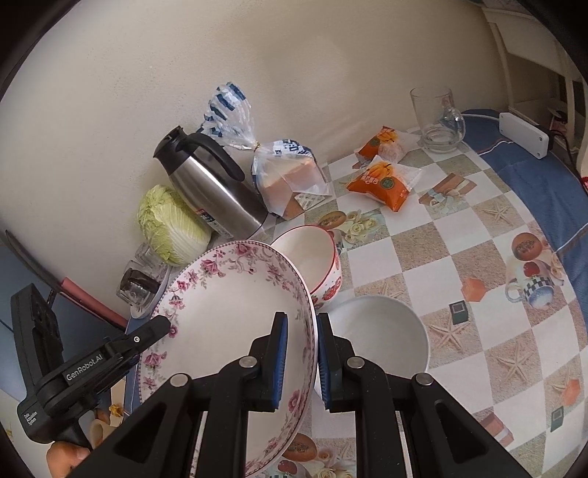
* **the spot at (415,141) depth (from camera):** 34.4 cm
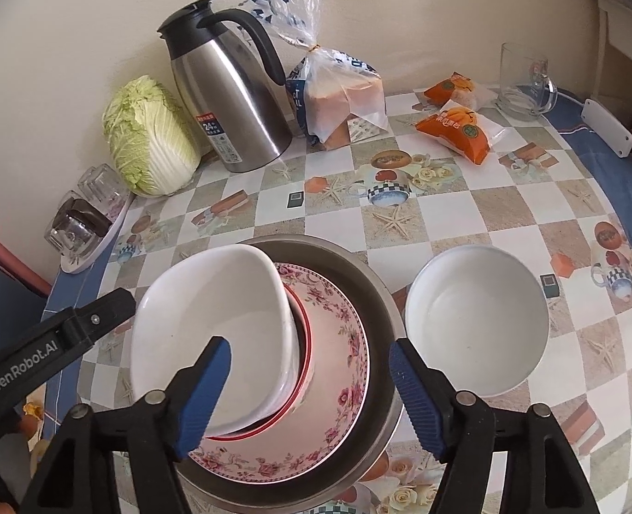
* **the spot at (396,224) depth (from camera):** 28.9 cm
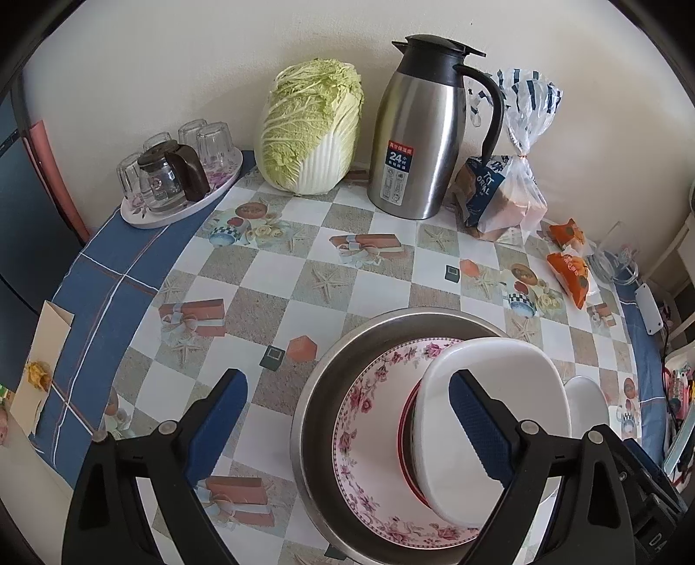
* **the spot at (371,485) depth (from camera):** 16.3 cm
